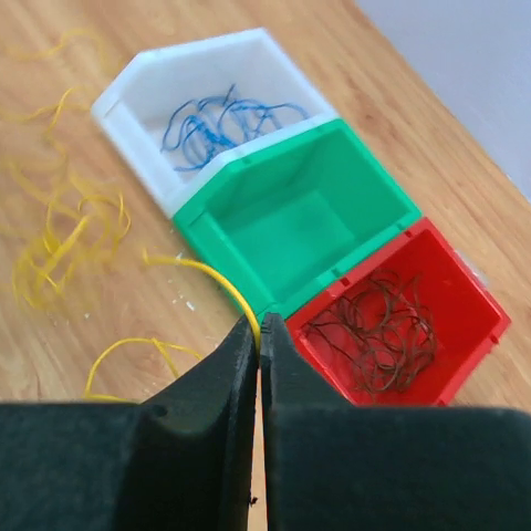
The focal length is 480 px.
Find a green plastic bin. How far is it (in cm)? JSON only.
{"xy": [301, 207], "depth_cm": 48.0}
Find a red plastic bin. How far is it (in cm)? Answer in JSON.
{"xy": [418, 257], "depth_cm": 44.0}
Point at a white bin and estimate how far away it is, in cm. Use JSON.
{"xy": [174, 74], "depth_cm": 41.9}
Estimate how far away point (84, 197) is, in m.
0.39
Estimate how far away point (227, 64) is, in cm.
45.7
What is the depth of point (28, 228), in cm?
36.4
